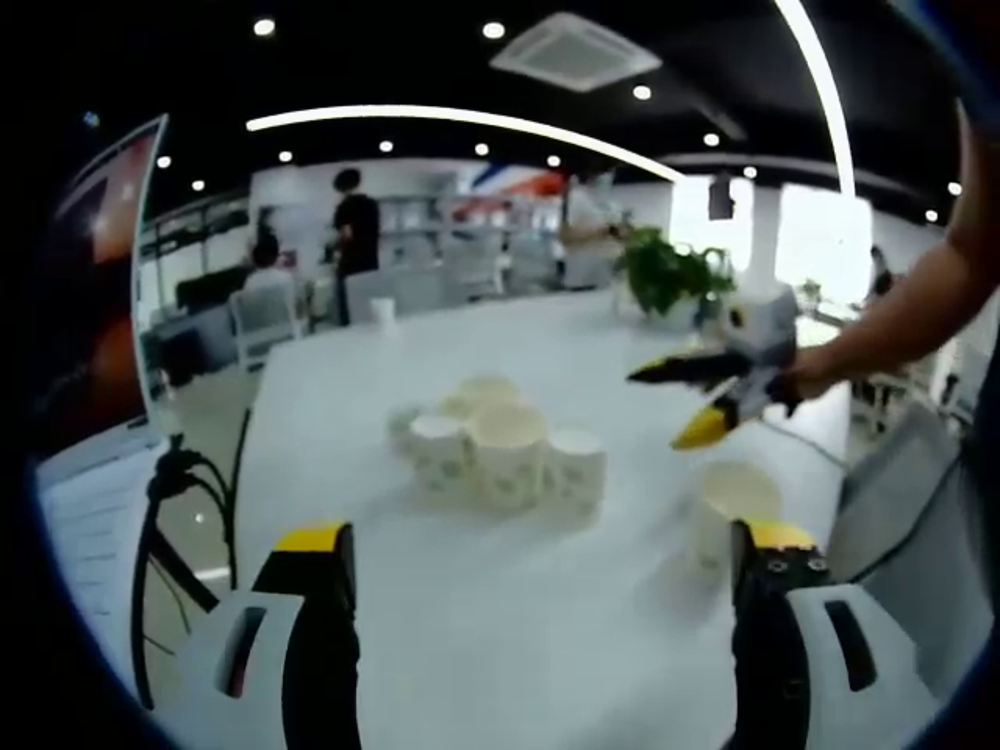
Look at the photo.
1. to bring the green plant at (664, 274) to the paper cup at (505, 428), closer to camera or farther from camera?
Closer.
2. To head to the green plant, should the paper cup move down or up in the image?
Up.
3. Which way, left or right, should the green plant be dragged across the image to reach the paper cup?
Left.
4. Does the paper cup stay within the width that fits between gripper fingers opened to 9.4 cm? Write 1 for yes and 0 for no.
1
